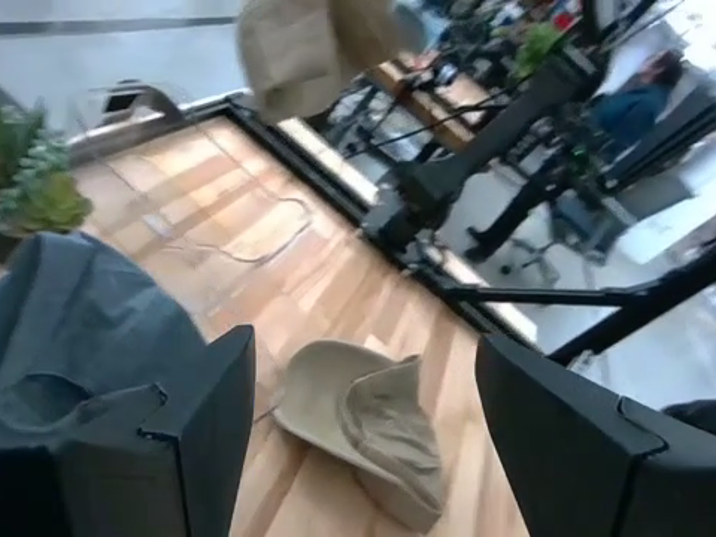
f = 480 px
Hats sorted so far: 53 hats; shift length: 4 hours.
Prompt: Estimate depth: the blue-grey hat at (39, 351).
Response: approximately 32.3 centimetres

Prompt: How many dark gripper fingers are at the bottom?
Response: Two fingers.

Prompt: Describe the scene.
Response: A tilted view from a gripper shows a light wooden table with a tan hat and a blue-grey hat on it, and another tan item held up near the top. A green plant sits at the left and a black robot arm is mounted by the table's edge. The background is a blurry workspace with more equipment and a person.

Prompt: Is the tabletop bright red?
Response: No, it is light brown wood.

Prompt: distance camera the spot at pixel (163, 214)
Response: approximately 59.5 centimetres

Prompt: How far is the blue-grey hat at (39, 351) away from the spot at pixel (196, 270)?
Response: approximately 25.3 centimetres

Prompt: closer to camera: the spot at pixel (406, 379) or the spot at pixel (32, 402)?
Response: the spot at pixel (32, 402)

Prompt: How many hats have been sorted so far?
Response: 53 hats have been sorted so far.

